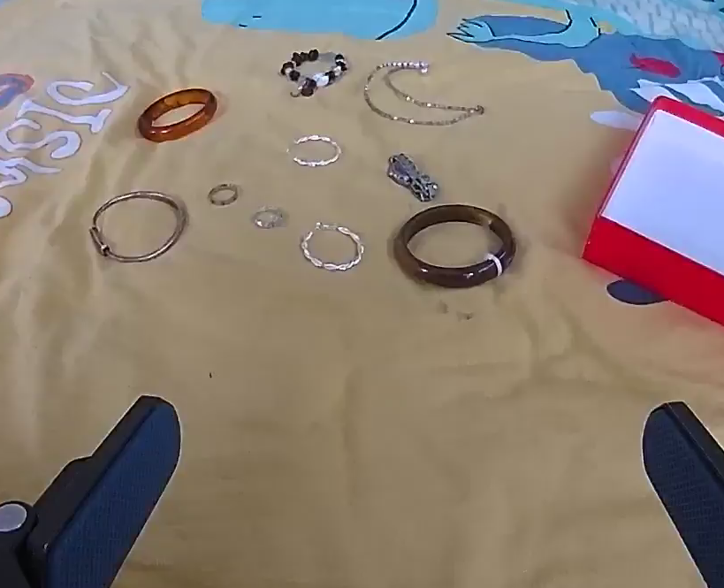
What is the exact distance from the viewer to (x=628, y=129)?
425 mm

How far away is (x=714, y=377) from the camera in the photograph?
0.264m

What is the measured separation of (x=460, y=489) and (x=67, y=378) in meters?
0.210

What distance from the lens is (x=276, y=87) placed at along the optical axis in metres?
0.477

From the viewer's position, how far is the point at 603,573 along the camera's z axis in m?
0.202

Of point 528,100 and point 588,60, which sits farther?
point 588,60

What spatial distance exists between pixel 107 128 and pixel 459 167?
310 mm

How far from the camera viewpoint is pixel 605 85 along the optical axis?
1.564 ft

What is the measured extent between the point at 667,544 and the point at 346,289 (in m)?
0.221

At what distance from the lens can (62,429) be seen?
0.244 metres

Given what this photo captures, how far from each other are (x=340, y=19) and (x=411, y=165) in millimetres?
306

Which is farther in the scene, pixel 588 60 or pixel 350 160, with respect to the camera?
pixel 588 60

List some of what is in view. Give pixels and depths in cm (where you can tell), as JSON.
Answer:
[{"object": "dark brown bangle", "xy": [456, 248]}, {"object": "amber bangle", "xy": [178, 115]}, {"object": "thin metal bangle", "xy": [138, 226]}, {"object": "yellow dinosaur-print bedspread", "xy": [400, 439], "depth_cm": 25.3}, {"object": "chain", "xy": [413, 103]}, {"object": "beaded bracelet", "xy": [313, 72]}]

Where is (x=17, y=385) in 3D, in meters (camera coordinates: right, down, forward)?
(-0.193, 0.055, 0.259)

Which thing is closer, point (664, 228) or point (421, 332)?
point (421, 332)

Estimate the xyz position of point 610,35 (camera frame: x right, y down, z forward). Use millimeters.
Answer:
(308, -321, 576)

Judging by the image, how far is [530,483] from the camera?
23.4 cm

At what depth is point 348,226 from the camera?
0.354 metres
